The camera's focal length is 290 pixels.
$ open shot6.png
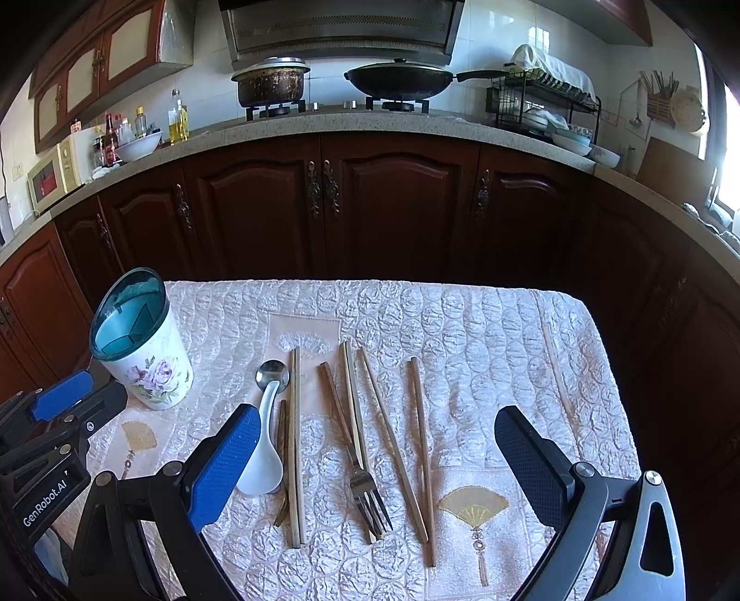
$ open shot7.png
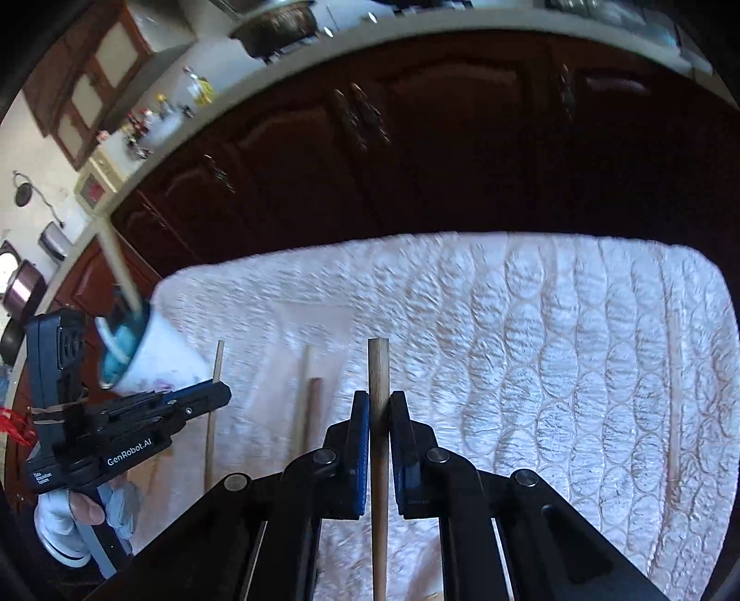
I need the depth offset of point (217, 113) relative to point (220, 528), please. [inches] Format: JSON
{"answer_in": 15.2}

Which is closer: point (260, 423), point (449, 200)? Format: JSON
{"answer": "point (260, 423)"}

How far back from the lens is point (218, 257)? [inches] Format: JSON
{"answer_in": 36.4}

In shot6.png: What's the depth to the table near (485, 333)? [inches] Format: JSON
{"answer_in": 14.1}

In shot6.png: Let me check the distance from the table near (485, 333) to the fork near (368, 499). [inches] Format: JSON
{"answer_in": 9.9}

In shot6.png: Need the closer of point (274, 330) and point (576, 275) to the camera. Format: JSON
{"answer": "point (274, 330)"}

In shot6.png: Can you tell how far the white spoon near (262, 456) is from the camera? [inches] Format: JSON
{"answer_in": 10.1}

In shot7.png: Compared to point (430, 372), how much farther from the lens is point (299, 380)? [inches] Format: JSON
{"answer_in": 1.5}

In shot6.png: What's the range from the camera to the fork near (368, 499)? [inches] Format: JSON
{"answer_in": 8.5}

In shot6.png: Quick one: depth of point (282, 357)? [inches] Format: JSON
{"answer_in": 13.8}

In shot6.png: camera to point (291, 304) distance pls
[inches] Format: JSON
{"answer_in": 14.7}

